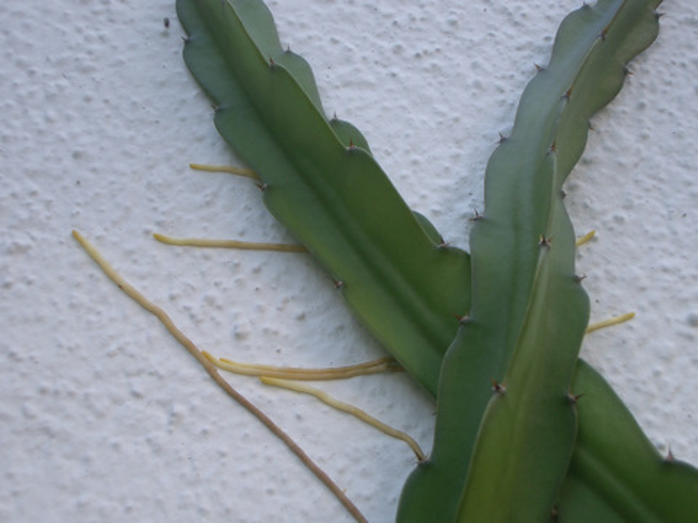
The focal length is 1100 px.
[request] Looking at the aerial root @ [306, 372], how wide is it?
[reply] The true width of the aerial root @ [306, 372] is 0.004 m.
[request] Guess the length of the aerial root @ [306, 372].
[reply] The actual length of the aerial root @ [306, 372] is close to 0.085 m.
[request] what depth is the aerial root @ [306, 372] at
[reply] The camera's distance to the aerial root @ [306, 372] comes out to 0.464 m.
